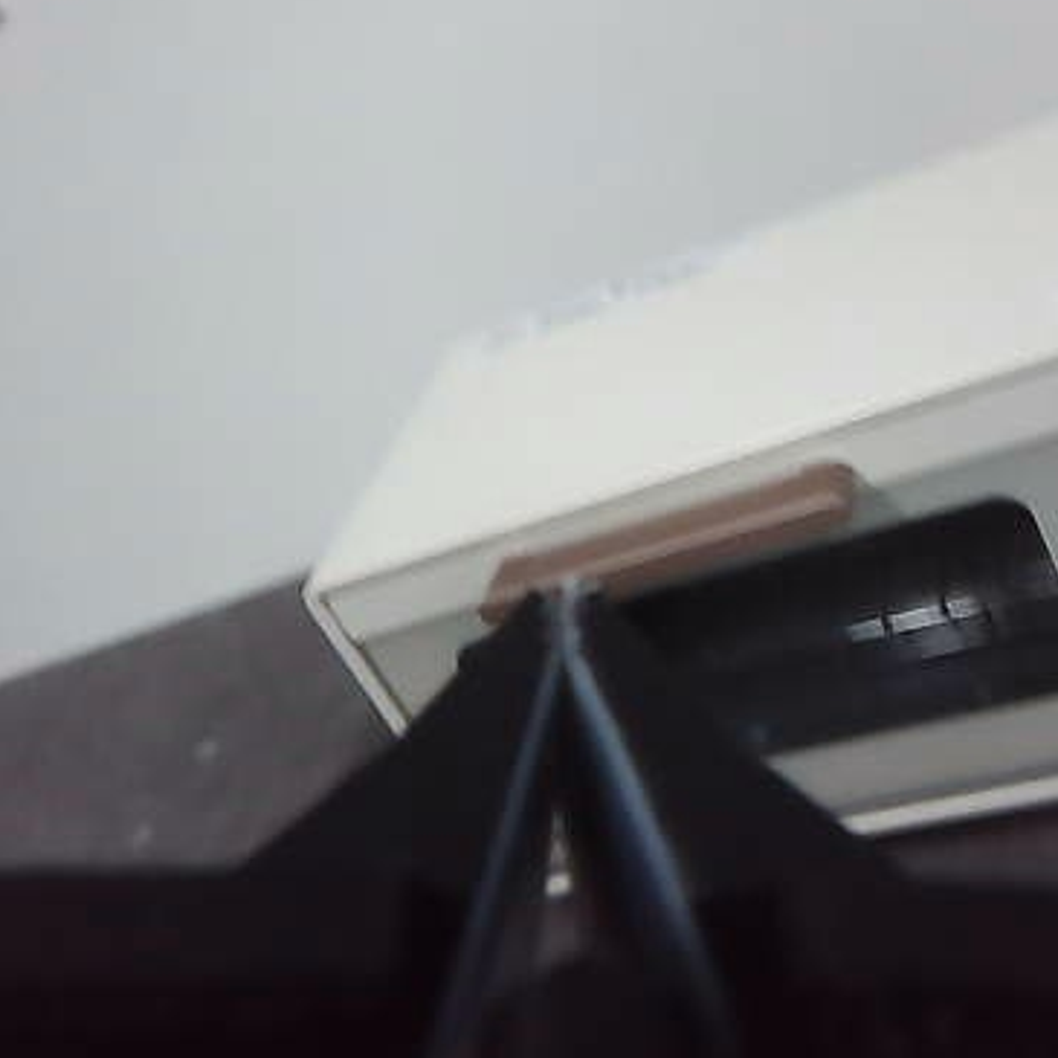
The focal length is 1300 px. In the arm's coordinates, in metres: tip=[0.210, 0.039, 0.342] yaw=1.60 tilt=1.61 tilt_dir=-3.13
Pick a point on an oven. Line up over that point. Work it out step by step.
Oven: at (929, 462)
Where the gripper would land: below the picture
Error right in the picture ≈ 0.067 m
Error up in the picture ≈ 0.270 m
Picture right, in the arm's axes = (cos(yaw), sin(yaw)) = (cos(1.60), sin(1.60)) = (-0.029, 1.000)
Picture up, in the arm's axes = (-sin(yaw), cos(yaw)) = (-1.000, -0.029)
Move = error right * picture right + error up * picture up = 0.067 * (-0.029, 1.000) + 0.270 * (-1.000, -0.029) = (-0.272, 0.059) m
Goal = tip + move = (0.210, 0.039) + (-0.272, 0.059) = (-0.062, 0.098) m
Distance to move = sqrt((-0.272)^2 + 0.059^2) = 0.278 m
Lined up before moving (within 0.02 m)? 0.278 >= 0.02, so no
